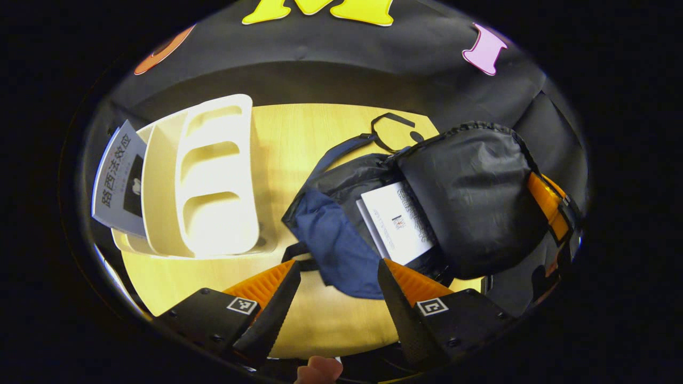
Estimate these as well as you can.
point [440, 307] z-depth: 5.6cm
point [443, 150] z-depth: 21.5cm
the wooden table at [299, 138] z-depth: 38.4cm
point [389, 301] z-depth: 9.8cm
point [454, 296] z-depth: 6.1cm
